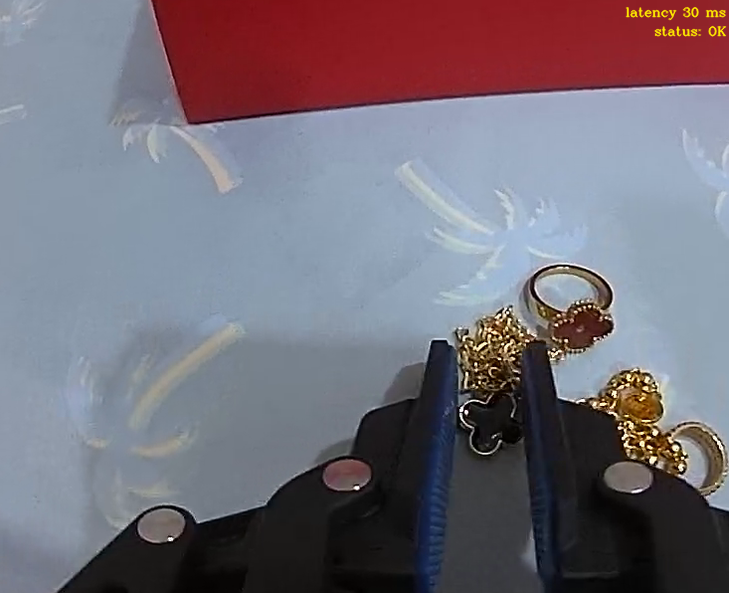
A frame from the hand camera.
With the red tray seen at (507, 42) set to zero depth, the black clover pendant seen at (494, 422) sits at -0.04m.
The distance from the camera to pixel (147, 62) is 0.19m.
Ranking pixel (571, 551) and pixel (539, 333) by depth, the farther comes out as pixel (539, 333).
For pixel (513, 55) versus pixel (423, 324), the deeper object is pixel (513, 55).
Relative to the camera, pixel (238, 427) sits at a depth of 0.13m.
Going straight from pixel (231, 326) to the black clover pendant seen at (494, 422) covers 0.06m.
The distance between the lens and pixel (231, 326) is 0.14m.
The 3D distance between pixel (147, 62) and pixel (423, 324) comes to 0.14m.
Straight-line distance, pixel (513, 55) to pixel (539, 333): 0.08m.
